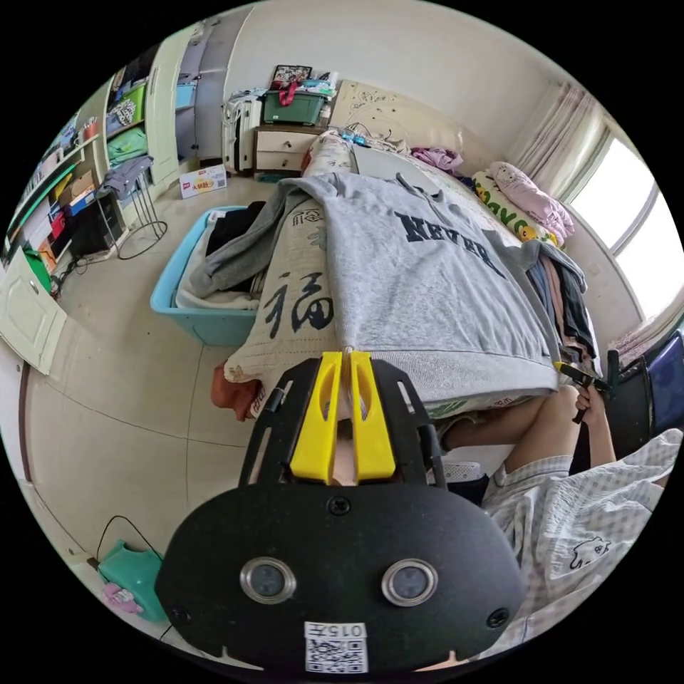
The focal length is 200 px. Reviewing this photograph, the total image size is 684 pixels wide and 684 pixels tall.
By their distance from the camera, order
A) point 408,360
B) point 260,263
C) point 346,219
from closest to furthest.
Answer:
point 408,360 → point 346,219 → point 260,263

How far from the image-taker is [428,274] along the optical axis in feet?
1.166

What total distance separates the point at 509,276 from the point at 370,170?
2.392 feet

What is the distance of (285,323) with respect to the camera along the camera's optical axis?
28.1 centimetres

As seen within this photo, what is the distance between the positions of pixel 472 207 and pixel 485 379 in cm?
132.4

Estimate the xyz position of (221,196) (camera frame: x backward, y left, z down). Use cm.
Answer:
(-125.7, 109.0, -134.2)

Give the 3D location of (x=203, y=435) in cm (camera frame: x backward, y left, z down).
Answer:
(-60.0, 53.1, 33.2)

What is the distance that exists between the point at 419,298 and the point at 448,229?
40.8cm

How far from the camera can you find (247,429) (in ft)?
2.133

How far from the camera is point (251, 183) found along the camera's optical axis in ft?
4.662

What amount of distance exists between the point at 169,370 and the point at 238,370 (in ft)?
2.116

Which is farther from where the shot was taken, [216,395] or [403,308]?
[216,395]

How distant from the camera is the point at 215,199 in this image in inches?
48.18

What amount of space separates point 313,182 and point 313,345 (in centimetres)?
45.8

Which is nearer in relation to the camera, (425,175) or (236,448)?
(236,448)

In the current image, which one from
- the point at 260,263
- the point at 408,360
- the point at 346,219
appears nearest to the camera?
the point at 408,360

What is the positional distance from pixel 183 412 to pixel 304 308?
73.6 cm

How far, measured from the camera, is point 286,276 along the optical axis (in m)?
0.315

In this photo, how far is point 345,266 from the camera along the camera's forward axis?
30.0 centimetres

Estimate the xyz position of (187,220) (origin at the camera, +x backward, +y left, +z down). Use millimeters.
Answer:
(-1061, 1217, -985)

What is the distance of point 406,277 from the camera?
1.097 feet

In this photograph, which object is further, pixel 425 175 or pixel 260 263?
pixel 425 175

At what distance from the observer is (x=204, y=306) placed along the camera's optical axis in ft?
1.669
